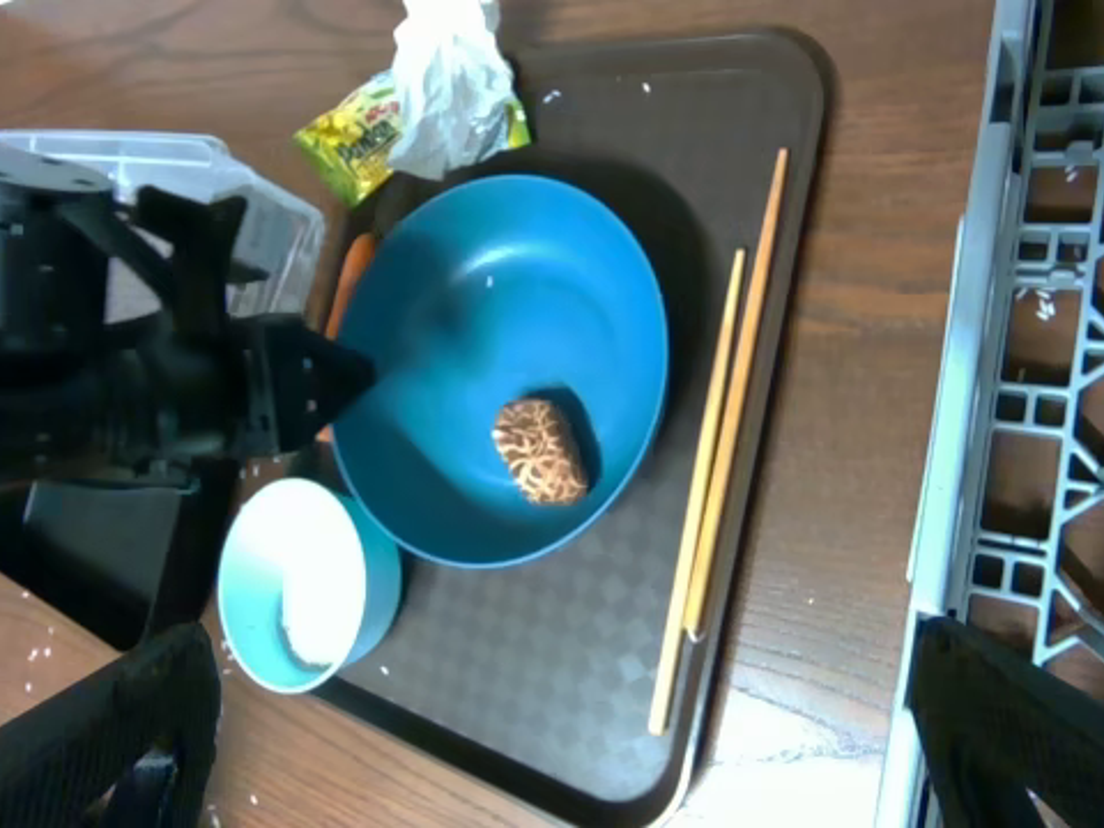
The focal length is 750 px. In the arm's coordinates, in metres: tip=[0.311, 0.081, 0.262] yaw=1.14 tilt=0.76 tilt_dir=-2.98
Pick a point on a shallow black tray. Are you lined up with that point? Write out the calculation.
Shallow black tray: pixel (502, 679)
Spot straight below the gripper: (860, 587)
Gap right in the image ≈ -0.186 m
Gap up in the image ≈ -0.053 m
Image right, in the arm's axes = (cos(yaw), sin(yaw)) = (cos(1.14), sin(1.14)) = (0.418, 0.909)
Image up, in the arm's axes = (-sin(yaw), cos(yaw)) = (-0.909, 0.418)
Move = gap right × image right + gap up × image up = -0.186 × (0.418, 0.909) + (-0.053) × (-0.909, 0.418) = (-0.030, -0.191) m
New position = tip + move = (0.311, 0.081) + (-0.030, -0.191) = (0.281, -0.110) m
Distance to move = √((-0.030)² + (-0.191)²) = 0.193 m
Lined up (within 0.02 m)? 0.193 ≥ 0.02, so no
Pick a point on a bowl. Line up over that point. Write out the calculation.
Bowl: pixel (509, 302)
Spot straight below the gripper: (860, 587)
Gap right in the image ≈ -0.181 m
Gap up in the image ≈ 0.157 m
Image right, in the arm's axes = (cos(yaw), sin(yaw)) = (cos(1.14), sin(1.14)) = (0.418, 0.909)
Image up, in the arm's axes = (-sin(yaw), cos(yaw)) = (-0.909, 0.418)
Move = gap right × image right + gap up × image up = -0.181 × (0.418, 0.909) + 0.157 × (-0.909, 0.418) = (-0.218, -0.099) m
New position = tip + move = (0.311, 0.081) + (-0.218, -0.099) = (0.093, -0.018) m
Distance to move = √((-0.218)² + (-0.099)²) = 0.239 m
Lined up already (within 0.02 m)? 0.239 ≥ 0.02, so no
